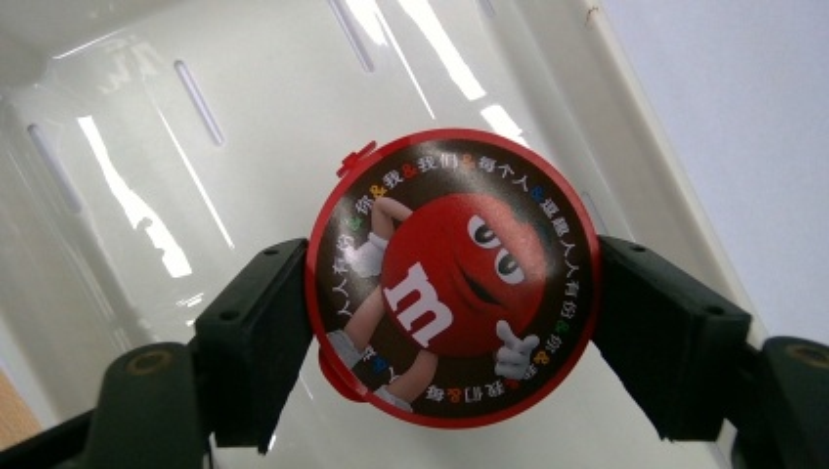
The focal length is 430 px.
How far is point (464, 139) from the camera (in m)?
0.083
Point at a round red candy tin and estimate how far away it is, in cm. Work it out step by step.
Position in the image: (452, 268)
Opposite edges: (453, 129), (453, 426)
Span in the image = 426 - 129 = 297 px
Real span ≈ 5.8 cm
Distance = focal length · real span / span in the image = 430 · 5.8 / 297 = 8.4 cm
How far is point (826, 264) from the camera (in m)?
0.195
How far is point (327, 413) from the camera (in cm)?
16.2
